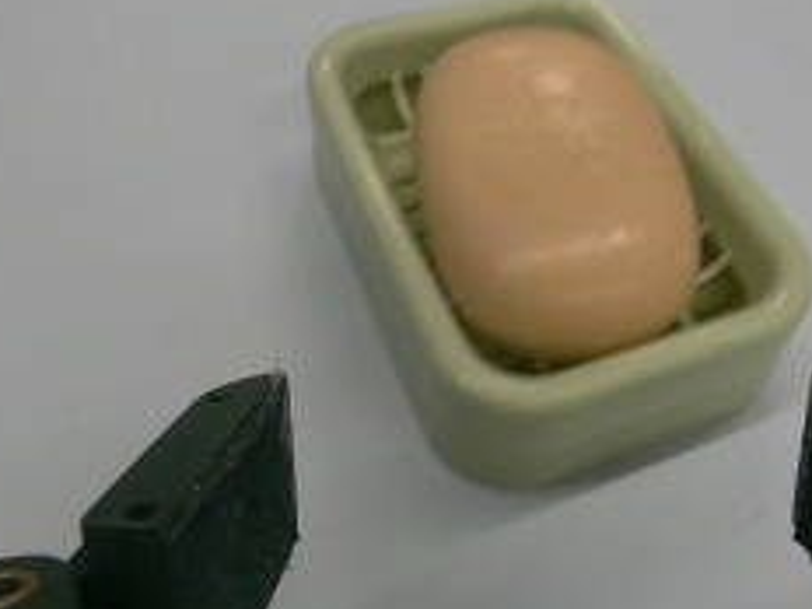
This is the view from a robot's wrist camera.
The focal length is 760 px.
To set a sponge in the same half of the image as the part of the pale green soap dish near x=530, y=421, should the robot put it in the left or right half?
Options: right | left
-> right
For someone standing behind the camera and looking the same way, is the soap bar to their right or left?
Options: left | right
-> right
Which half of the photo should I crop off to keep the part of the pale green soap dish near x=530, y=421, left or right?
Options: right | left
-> left
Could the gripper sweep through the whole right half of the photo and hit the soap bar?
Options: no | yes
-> yes
